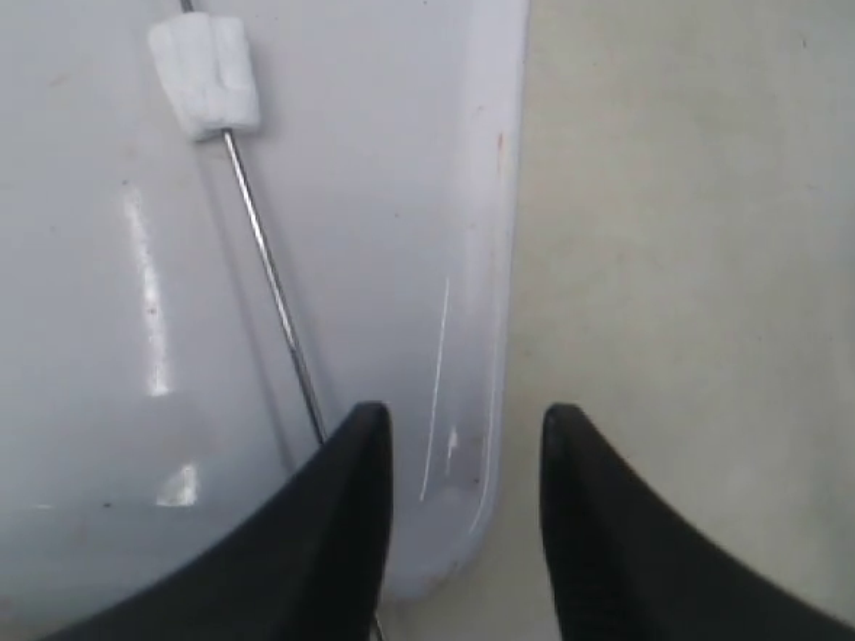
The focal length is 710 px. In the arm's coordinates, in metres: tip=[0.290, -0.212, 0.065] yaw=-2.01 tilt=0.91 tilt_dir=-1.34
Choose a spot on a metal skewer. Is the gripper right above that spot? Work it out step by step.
Metal skewer: pixel (298, 360)
Going straight down, the gripper lands at: (257, 432)
Offset right in the picture ≈ 0.010 m
Offset up in the picture ≈ 0.017 m
Picture right, in the arm's axes = (cos(yaw), sin(yaw)) = (cos(-2.01), sin(-2.01)) = (-0.425, -0.905)
Picture up, in the arm's axes = (-sin(yaw), cos(yaw)) = (0.905, -0.425)
Move = offset right · picture right + offset up · picture up = 0.010 · (-0.425, -0.905) + 0.017 · (0.905, -0.425) = (0.011, -0.016) m
New position = tip + move = (0.290, -0.212) + (0.011, -0.016) = (0.301, -0.228) m
Length of the move = √(0.011² + (-0.016)²) = 0.019 m
Lined up (within 0.02 m)? 0.019 < 0.02, so yes
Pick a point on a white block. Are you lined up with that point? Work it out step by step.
White block: pixel (198, 48)
Going straight down, the gripper lands at: (257, 432)
Offset right in the picture ≈ -0.019 m
Offset up in the picture ≈ 0.089 m
Picture right, in the arm's axes = (cos(yaw), sin(yaw)) = (cos(-2.01), sin(-2.01)) = (-0.425, -0.905)
Picture up, in the arm's axes = (-sin(yaw), cos(yaw)) = (0.905, -0.425)
Move = offset right · picture right + offset up · picture up = -0.019 · (-0.425, -0.905) + 0.089 · (0.905, -0.425) = (0.089, -0.021) m
New position = tip + move = (0.290, -0.212) + (0.089, -0.021) = (0.379, -0.233) m
Length of the move = √(0.089² + (-0.021)²) = 0.091 m
Lined up (within 0.02 m)? 0.091 ≥ 0.02, so no
